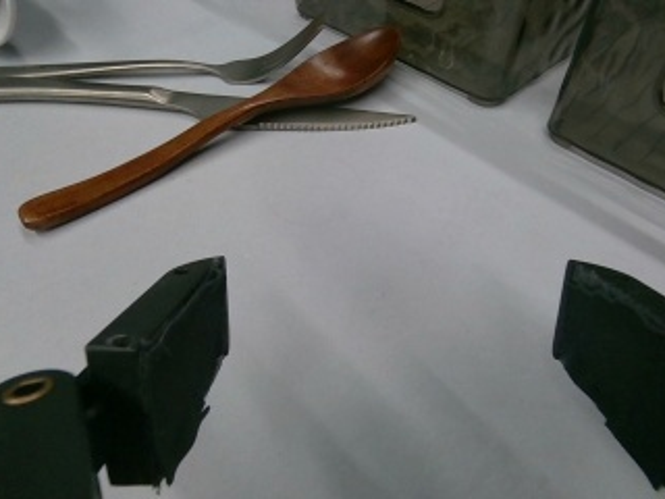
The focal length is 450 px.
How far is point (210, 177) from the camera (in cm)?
18.7
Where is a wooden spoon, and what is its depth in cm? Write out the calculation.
Pixel: (341, 71)
Edge pixels: (29, 228), (397, 44)
Apparent span = √((397 - 29)² + (228 - 44)²) = 411 px
Actual span ≈ 17.6 cm
Depth = focal length × actual span / apparent span = 450 × 17.6 / 411 = 19.3 cm
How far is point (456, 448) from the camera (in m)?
0.117
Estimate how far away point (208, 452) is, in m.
0.119
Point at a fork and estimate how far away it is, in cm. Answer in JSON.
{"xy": [248, 69], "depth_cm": 23.5}
